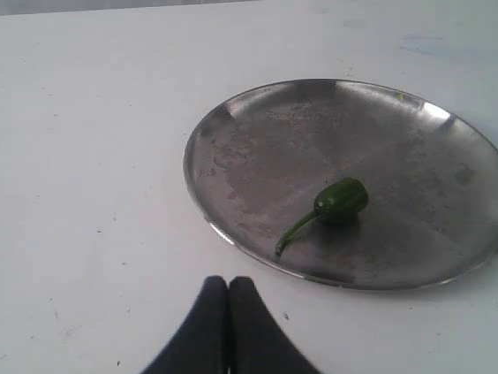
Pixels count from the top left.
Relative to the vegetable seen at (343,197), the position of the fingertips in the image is lower.
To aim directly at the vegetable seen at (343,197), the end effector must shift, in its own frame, down.
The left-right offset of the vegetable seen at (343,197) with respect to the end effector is 84 millimeters to the right.
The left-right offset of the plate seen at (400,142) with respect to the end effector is 156 millimeters to the right.
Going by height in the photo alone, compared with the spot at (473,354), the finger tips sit higher.
